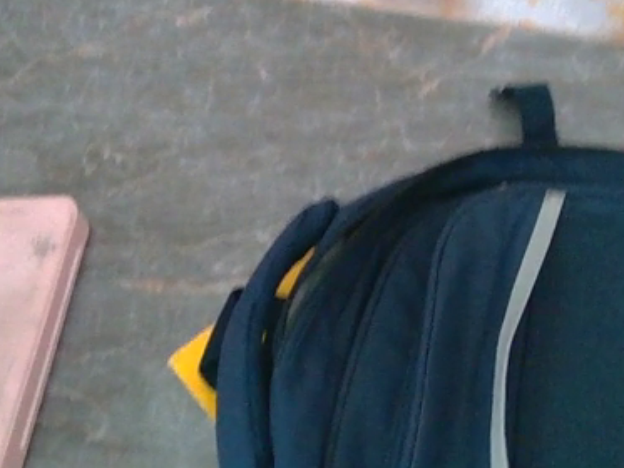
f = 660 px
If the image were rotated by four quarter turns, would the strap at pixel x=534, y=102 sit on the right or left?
right
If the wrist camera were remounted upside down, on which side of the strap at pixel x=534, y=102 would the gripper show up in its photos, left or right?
right
